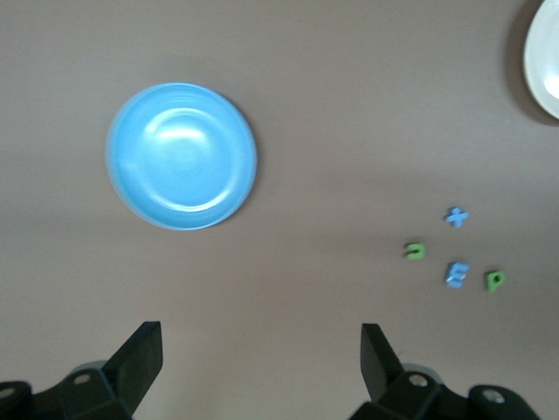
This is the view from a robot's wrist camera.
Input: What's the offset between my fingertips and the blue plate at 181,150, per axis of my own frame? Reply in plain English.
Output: Should be 5.2 in left, 4.8 in up and 12.7 in forward.
